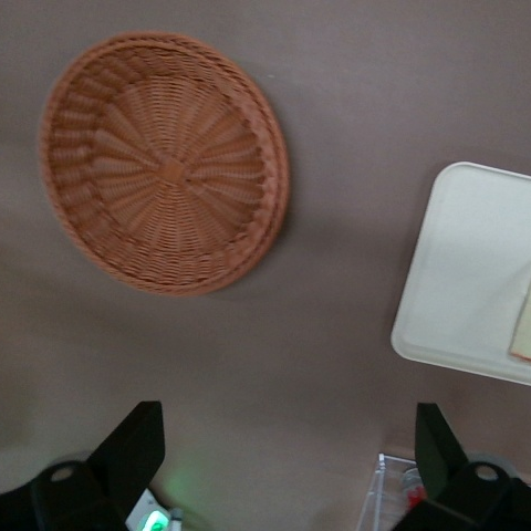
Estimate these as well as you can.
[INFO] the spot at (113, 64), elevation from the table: 4.6 centimeters.
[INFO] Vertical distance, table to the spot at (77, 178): 3.1 centimeters.
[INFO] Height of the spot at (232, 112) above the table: 1.8 centimeters.
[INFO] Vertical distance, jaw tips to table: 39.9 centimeters.
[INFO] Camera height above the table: 53.9 centimeters.
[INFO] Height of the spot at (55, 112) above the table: 5.6 centimeters.
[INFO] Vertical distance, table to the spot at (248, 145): 1.8 centimeters.
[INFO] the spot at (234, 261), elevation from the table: 4.2 centimeters.
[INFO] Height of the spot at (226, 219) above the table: 1.6 centimeters.
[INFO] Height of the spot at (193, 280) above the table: 4.3 centimeters.
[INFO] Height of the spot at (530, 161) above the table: 0.0 centimeters.
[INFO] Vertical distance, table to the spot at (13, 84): 0.0 centimeters.
